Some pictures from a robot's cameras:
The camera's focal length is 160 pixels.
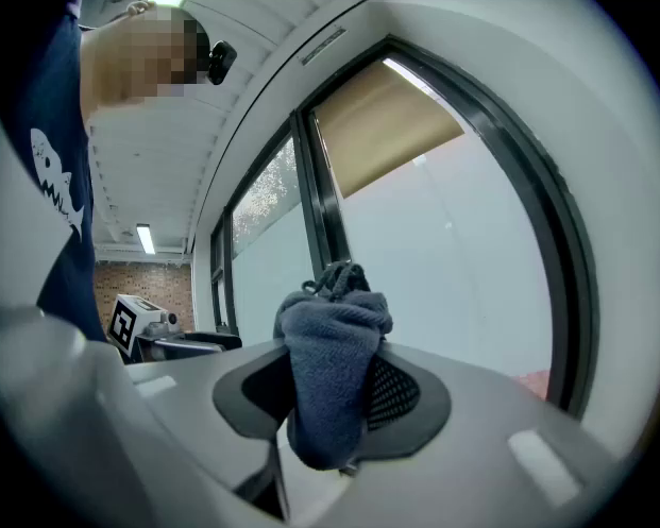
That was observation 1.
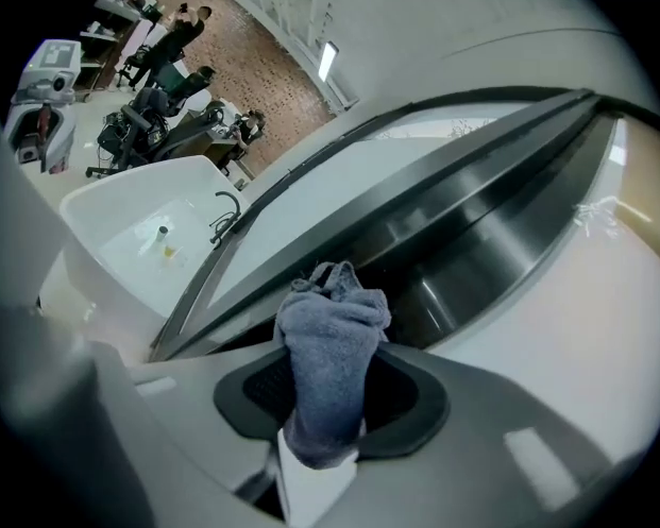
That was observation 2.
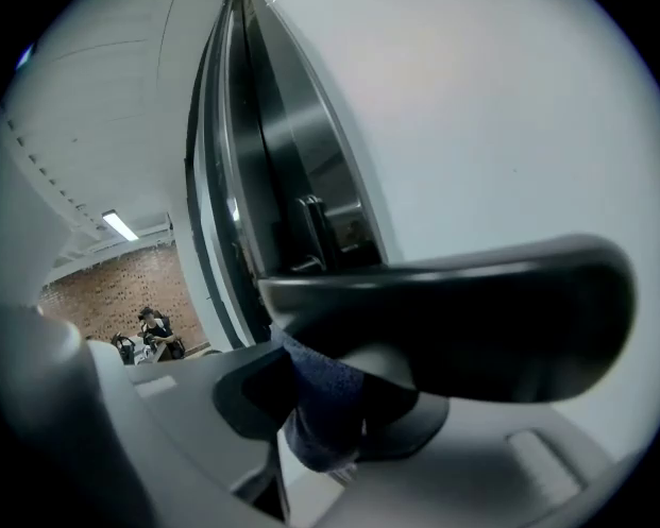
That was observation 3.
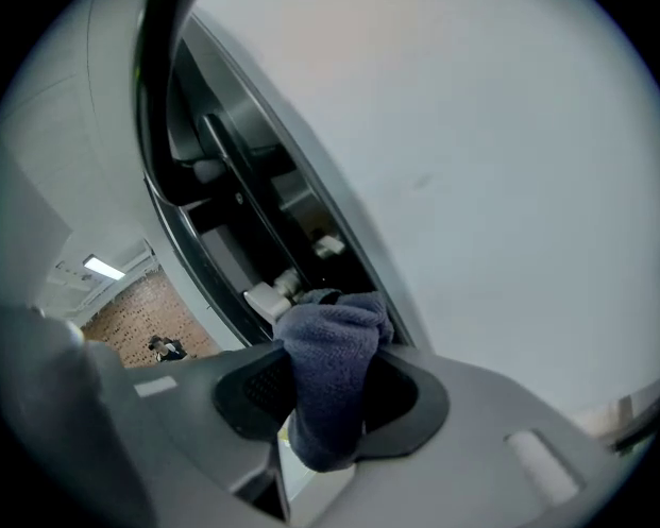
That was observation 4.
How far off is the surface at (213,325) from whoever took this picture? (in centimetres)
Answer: Looks like 193.7 cm.
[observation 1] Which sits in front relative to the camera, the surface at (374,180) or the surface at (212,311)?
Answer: The surface at (374,180) is closer to the camera.
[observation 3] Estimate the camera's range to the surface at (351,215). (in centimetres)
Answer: Roughly 9.6 cm.
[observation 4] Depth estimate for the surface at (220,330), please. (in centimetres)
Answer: About 197.3 cm.
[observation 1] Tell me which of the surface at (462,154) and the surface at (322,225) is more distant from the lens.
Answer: Probably the surface at (322,225).
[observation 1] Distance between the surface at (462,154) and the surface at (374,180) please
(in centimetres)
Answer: Estimated: 34.9 cm.
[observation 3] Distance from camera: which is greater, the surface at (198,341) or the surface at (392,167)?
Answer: Looks like the surface at (198,341).
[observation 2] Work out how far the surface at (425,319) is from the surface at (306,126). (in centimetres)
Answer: Roughly 419.1 cm in a straight line.
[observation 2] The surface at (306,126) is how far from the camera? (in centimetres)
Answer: Close to 288.4 cm.
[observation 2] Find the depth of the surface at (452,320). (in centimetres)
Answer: It's about 10.2 cm away.
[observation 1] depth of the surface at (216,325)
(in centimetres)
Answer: Roughly 220.0 cm from the viewpoint.
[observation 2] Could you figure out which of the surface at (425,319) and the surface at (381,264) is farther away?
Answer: It's the surface at (381,264).
